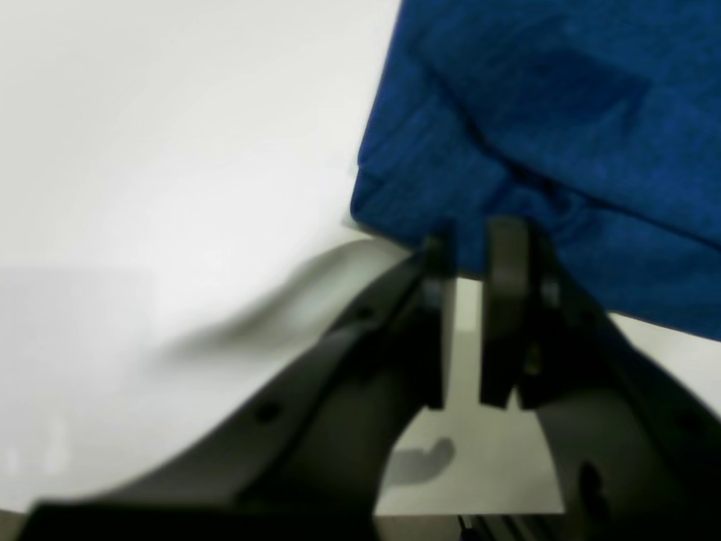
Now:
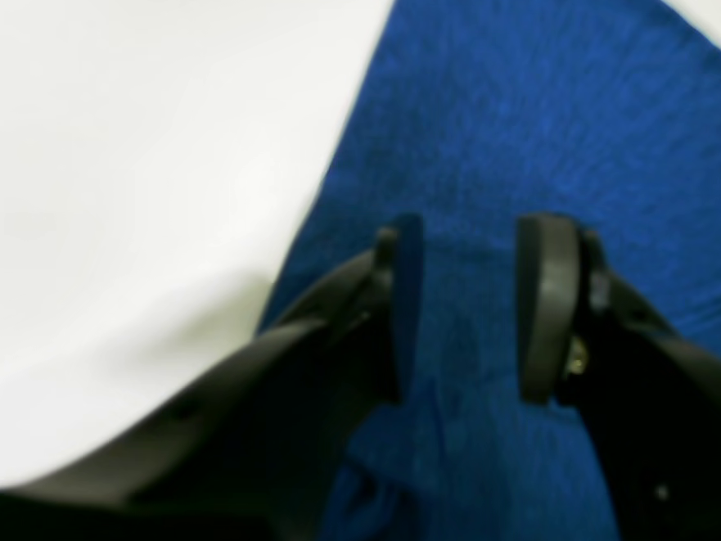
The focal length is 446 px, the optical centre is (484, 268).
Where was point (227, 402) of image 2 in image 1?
on the gripper
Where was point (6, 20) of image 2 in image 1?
out of view
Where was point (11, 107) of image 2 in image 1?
out of view
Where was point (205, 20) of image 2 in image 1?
out of view
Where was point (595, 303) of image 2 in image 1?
on the gripper
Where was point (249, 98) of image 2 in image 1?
out of view
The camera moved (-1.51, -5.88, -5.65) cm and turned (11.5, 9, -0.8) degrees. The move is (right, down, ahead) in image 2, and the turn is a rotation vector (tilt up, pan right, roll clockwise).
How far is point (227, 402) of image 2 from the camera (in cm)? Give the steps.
Match in image 1: it moves with the camera, so can't triangulate
Depth: about 6.1 cm
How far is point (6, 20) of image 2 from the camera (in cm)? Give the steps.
Match in image 1: out of view, so can't triangulate
Depth: about 14.5 cm
